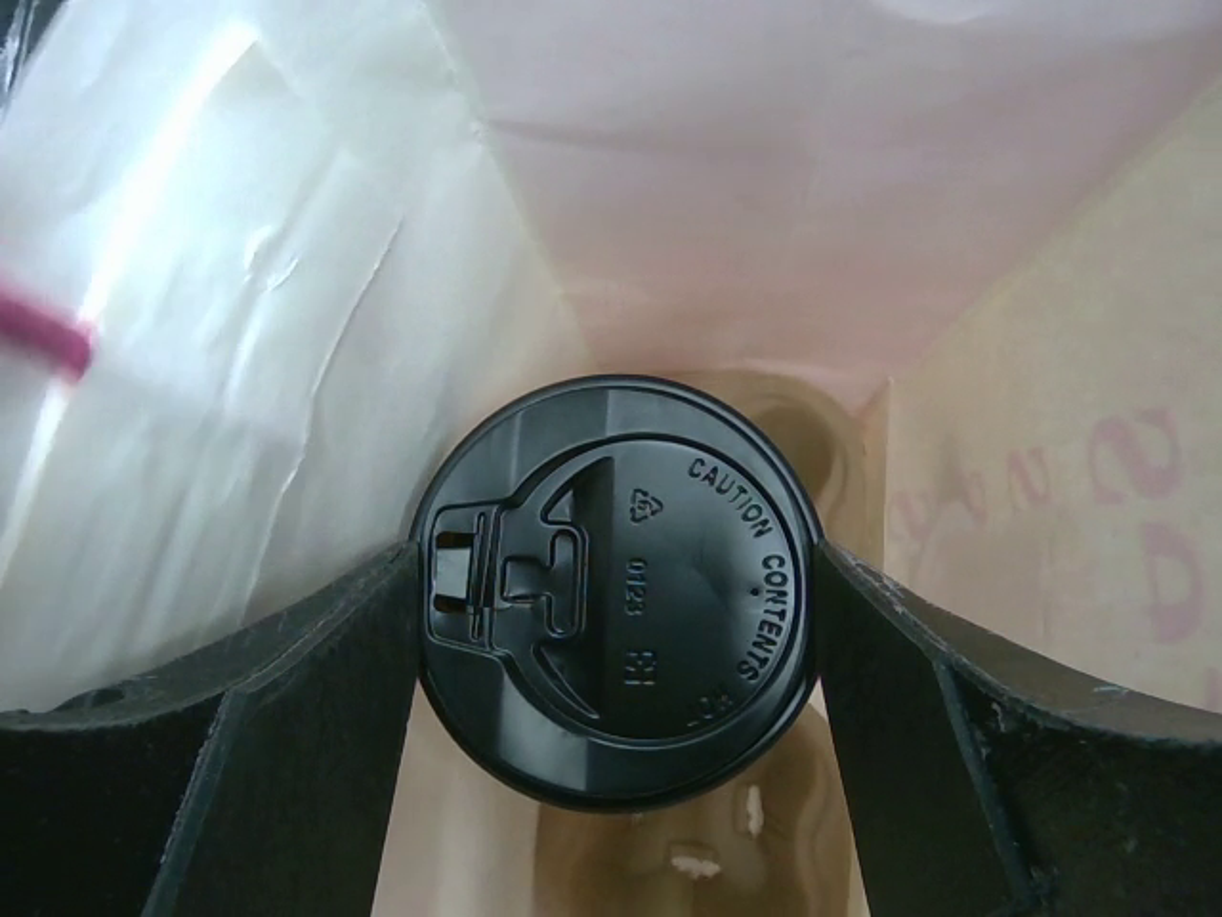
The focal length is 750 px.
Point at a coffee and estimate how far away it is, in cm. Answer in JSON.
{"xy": [621, 591], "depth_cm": 14.4}
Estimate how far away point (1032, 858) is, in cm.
6.8
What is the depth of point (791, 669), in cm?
14.1
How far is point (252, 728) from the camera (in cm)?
7.7
